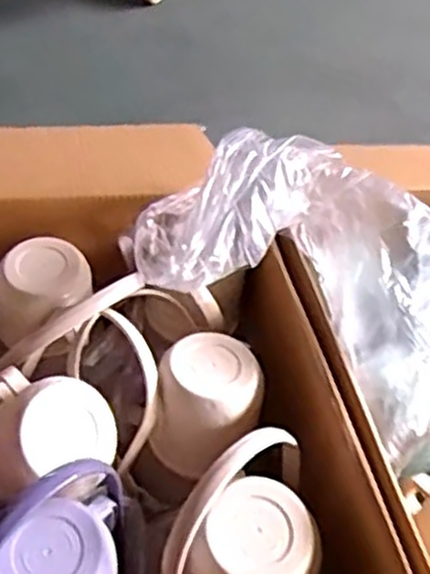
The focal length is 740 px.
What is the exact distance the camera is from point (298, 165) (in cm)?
67.2

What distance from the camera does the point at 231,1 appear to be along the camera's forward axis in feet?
6.39

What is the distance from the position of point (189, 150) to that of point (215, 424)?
0.44m

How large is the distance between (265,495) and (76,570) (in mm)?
148

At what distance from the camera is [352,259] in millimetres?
700

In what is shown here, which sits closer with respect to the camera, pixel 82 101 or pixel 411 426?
pixel 411 426

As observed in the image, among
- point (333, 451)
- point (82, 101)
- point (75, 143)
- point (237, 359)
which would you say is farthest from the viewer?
point (82, 101)

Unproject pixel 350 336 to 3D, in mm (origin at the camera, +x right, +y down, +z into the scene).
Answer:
(122, 43, 702)

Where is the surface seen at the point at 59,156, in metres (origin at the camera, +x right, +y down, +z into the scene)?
(-0.202, -0.168, 0.934)

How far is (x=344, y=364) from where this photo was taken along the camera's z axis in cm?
70.5

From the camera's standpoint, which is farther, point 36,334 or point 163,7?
point 163,7

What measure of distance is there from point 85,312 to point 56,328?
0.03m

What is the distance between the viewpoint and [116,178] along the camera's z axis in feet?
3.13

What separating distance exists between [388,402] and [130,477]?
238 mm

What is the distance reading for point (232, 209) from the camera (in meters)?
0.64

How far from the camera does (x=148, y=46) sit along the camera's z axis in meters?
1.98

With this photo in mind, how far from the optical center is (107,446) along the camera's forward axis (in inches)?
24.32

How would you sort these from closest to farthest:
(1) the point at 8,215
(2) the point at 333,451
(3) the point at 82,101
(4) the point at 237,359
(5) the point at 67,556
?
1. (5) the point at 67,556
2. (2) the point at 333,451
3. (4) the point at 237,359
4. (1) the point at 8,215
5. (3) the point at 82,101

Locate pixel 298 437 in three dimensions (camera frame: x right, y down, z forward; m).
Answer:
(0.066, 0.118, 0.631)

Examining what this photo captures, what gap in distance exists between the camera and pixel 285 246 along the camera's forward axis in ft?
2.48

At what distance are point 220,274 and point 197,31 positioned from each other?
59.33 inches

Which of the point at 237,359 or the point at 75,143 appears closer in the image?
the point at 237,359

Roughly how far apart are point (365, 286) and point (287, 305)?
8.3 centimetres
